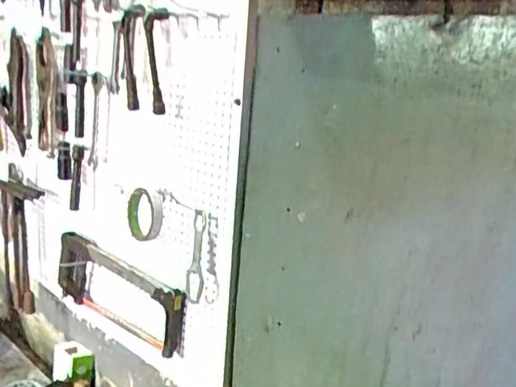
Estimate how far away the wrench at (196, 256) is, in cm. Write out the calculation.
Edge pixels: (198, 210), (193, 303)
Physical size parallel to the image plane ≈ 14.9 cm
Size in pixels = √((198 - 193)² + (303 - 210)²) = 93 px
Focal length ≈ 550 px
Depth = focal length × physical size / size in pixels = 550 × 14.9 / 93 = 88.1 cm
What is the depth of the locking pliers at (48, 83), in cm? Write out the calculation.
Edge pixels: (45, 27), (49, 153)
Physical size parallel to the image plane ≈ 25.3 cm
Size in pixels = √((49 - 45)² + (153 - 27)²) = 126 px
Depth = focal length × physical size / size in pixels = 550 × 25.3 / 126 = 110.4 cm
